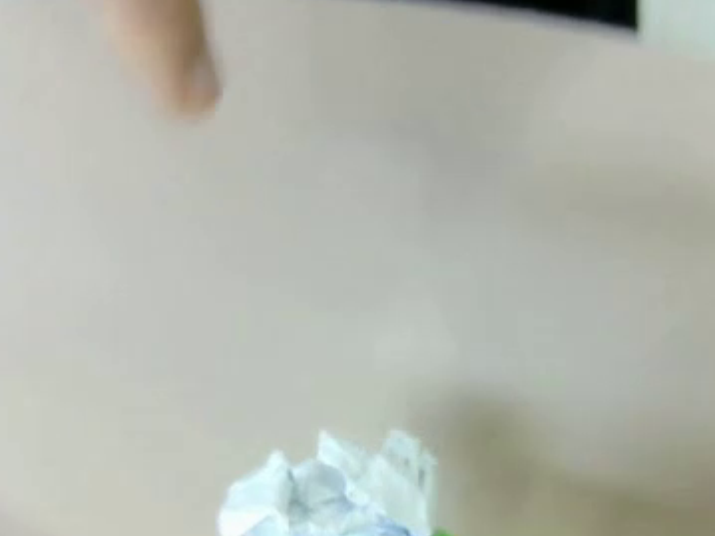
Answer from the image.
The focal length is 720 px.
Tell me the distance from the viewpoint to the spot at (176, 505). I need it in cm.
22.5 centimeters.
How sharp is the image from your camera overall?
Mostly blurry and soft
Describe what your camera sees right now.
A pale, blurry surface fills most of the view, with a crumpled whitish object with bluish patches at the bottom edge. What looks like a fingertip reaches in from the upper left, and a black area is visible along the top edge. There is also a brownish shadow toward the lower right.
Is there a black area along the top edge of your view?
Yes, a black area shows along the top edge toward the right.
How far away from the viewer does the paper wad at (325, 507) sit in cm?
13.4 centimeters.
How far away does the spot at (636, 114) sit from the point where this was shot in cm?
18.1 centimeters.
